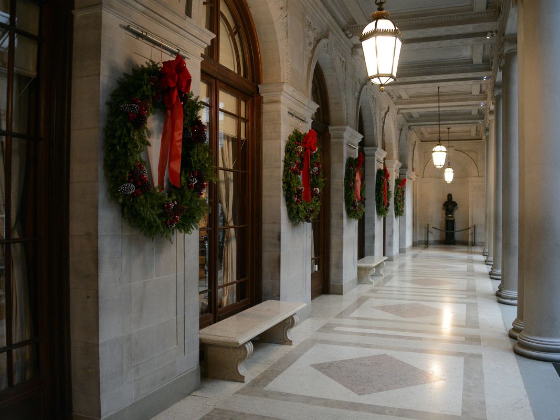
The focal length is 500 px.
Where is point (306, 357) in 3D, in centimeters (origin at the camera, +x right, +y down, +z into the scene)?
(31, 169, 570)

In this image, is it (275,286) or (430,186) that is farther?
(430,186)

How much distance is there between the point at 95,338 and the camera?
11.5 feet

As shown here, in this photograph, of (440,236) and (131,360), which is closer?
(131,360)

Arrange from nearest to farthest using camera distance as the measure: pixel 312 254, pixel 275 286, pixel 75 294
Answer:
pixel 75 294 → pixel 275 286 → pixel 312 254

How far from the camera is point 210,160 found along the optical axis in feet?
14.5

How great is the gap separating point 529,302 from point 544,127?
1.94 meters

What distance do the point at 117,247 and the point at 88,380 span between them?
38.0 inches

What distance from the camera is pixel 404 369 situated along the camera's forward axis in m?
5.29

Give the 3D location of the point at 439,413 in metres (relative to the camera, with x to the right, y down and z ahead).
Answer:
(1.32, 1.69, 4.10)

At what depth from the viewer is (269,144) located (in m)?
6.75

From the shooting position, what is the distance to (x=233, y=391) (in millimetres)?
4603

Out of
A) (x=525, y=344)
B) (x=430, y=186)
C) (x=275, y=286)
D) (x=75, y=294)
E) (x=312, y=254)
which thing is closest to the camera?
(x=75, y=294)

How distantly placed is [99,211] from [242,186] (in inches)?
125

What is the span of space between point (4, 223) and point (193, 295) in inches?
71.6

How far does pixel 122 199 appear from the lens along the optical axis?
142 inches

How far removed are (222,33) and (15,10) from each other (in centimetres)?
299

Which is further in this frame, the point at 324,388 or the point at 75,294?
the point at 324,388

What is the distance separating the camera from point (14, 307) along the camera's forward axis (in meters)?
3.37

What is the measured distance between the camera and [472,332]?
274 inches

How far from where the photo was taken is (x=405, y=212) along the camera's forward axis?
68.3 ft

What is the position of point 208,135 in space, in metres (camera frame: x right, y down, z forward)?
(-0.81, -0.85, 5.61)

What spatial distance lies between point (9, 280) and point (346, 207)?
7616 mm
